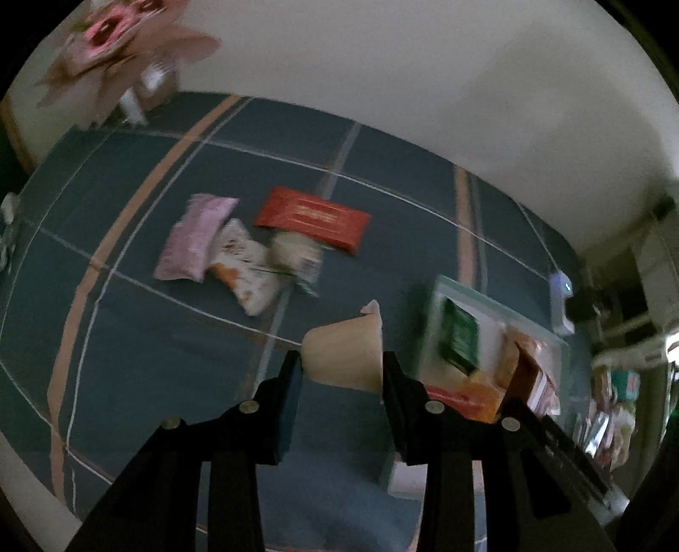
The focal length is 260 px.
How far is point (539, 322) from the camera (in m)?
0.334
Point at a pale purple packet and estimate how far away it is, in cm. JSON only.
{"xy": [185, 257], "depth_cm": 20.9}
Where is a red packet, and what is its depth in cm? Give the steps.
Pixel: (288, 209)
Endpoints: (264, 204), (362, 233)
Span in pixels = sqrt((362 - 264)**2 + (233 - 204)**2) = 102 px
Physical span ~ 11.9 cm
Depth = focal length * physical span / span in pixels = 260 * 11.9 / 102 = 30.3 cm
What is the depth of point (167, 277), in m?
0.217
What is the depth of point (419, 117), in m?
0.357
